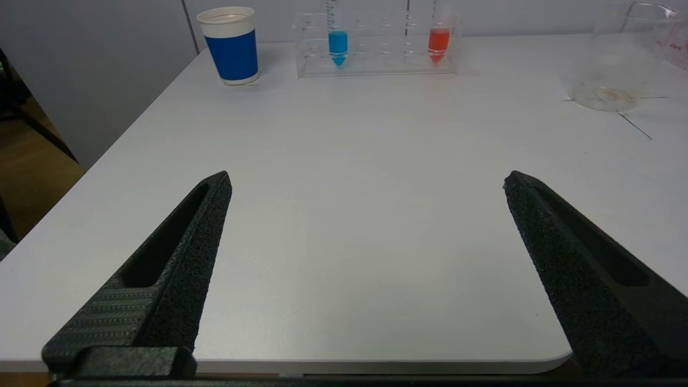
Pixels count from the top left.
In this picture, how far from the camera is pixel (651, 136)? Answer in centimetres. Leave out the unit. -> 37.2
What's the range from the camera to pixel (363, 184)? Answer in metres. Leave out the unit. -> 0.331
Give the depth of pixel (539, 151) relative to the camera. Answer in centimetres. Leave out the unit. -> 36.0
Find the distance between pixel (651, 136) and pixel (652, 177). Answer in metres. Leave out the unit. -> 0.082
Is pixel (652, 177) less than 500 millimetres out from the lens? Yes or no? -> yes
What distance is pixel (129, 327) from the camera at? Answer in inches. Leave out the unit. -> 2.5
